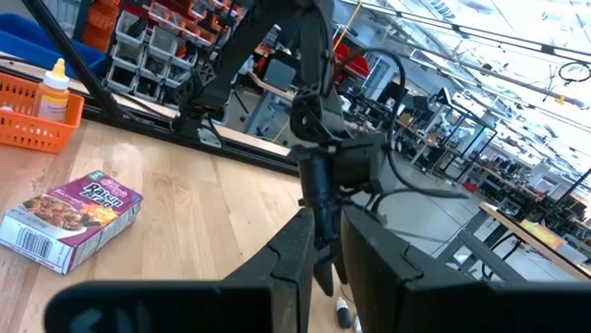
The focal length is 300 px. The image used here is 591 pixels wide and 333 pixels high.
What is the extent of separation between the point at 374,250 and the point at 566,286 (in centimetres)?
4.0

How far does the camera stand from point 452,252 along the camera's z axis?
8.629 ft

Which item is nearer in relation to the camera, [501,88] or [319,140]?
[319,140]

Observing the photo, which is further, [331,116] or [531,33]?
[531,33]

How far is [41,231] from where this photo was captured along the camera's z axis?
280 millimetres

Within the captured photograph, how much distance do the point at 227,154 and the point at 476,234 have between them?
8.755 feet

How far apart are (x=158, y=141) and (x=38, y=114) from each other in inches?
7.95

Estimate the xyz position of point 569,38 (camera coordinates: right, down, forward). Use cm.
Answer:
(348.3, -165.5, 380.2)

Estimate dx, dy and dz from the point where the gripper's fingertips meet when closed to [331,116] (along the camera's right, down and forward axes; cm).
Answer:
(3.8, -9.1, 31.2)

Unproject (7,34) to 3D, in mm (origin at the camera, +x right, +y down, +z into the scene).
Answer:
(-1512, -694, 1554)

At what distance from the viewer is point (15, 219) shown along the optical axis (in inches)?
10.97

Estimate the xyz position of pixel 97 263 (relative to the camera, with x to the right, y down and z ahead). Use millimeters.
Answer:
(-219, 104, 324)

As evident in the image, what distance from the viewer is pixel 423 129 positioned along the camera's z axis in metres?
5.120

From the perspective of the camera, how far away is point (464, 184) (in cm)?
500.8

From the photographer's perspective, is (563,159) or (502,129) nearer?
(563,159)

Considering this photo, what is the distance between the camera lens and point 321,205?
405 mm

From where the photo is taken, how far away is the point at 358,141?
381mm

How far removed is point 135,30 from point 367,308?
7.464ft

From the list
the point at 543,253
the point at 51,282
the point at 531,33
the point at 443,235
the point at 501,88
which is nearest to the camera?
the point at 51,282

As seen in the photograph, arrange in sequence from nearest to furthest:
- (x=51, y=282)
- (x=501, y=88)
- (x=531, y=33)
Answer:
1. (x=51, y=282)
2. (x=531, y=33)
3. (x=501, y=88)

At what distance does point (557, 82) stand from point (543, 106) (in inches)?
14.05

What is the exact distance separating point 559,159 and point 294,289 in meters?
5.801

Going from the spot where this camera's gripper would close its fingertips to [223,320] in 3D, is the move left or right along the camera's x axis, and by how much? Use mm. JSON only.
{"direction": "left", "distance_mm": 20}

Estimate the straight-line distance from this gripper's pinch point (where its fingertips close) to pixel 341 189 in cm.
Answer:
30.8

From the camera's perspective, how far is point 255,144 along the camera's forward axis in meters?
0.836

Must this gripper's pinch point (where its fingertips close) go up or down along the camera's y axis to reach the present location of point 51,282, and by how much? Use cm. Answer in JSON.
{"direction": "down", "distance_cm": 9.2}

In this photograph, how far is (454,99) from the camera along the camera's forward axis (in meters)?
5.014
